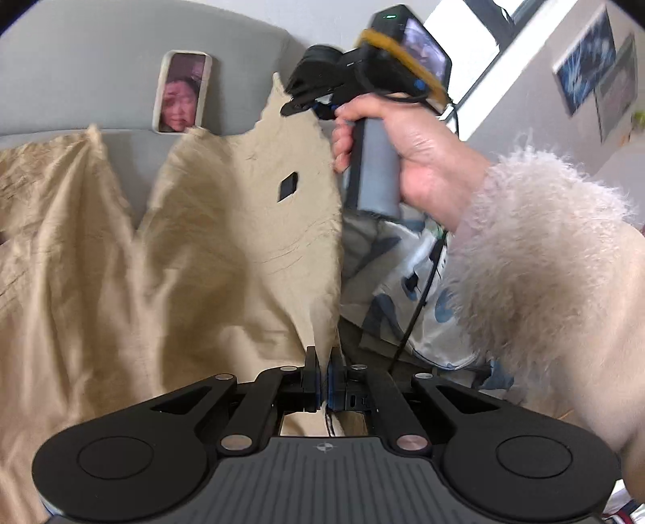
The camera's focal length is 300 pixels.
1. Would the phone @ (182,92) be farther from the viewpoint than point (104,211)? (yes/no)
Yes
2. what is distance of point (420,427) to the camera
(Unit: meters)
Around 0.063 m
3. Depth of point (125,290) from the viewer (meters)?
Around 0.208 m
